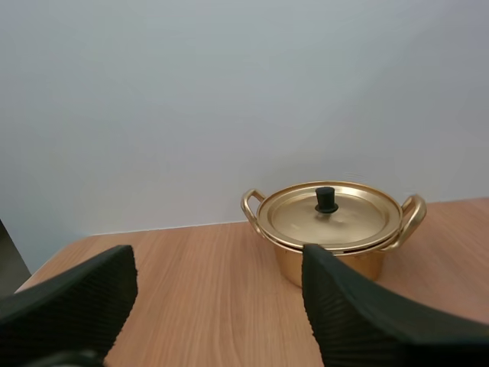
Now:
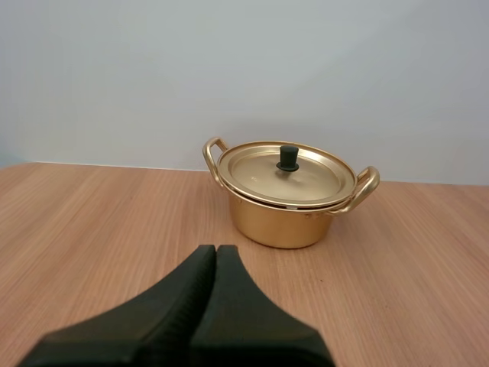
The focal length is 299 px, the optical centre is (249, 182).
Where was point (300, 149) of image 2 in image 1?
[337, 187]
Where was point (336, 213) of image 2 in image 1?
[386, 250]
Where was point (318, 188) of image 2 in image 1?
[363, 226]
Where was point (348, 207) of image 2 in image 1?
[398, 242]
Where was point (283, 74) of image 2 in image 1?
[306, 117]
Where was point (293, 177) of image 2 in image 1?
[335, 218]
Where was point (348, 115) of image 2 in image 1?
[380, 144]
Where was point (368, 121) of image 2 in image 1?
[403, 146]
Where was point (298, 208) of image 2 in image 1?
[344, 251]
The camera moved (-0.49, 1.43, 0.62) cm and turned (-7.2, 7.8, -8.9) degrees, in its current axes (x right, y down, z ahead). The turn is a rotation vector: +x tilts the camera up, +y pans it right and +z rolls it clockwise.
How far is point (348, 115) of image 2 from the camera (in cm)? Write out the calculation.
Same point in image 1: (380, 144)
Lens distortion: small
Corrected for the turn = (380, 144) rotated by (7.2, -7.8, 8.9) degrees = (343, 125)
Disparity in y = 125 - 115 = 10 px
Pixels from centre = 125 - 182 = -57 px
Depth = (focal length × move down - pixels from centre × move ahead) / disparity = (299 × 1.43 - (-57) × 0.62) / 10 = (427.57 - (-35.34)) / 10 = 462.91 / 10 = 46.3 cm
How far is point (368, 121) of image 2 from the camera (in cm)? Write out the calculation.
Same point in image 1: (403, 146)
Lens distortion: small
Corrected for the turn = (403, 146) rotated by (7.2, -7.8, 8.9) degrees = (363, 131)
Disparity in y = 131 - 121 = 10 px
Pixels from centre = 131 - 182 = -51 px
Depth = (focal length × move down - pixels from centre × move ahead) / disparity = (299 × 1.43 - (-51) × 0.62) / 10 = (427.57 - (-31.62)) / 10 = 459.19 / 10 = 45.9 cm
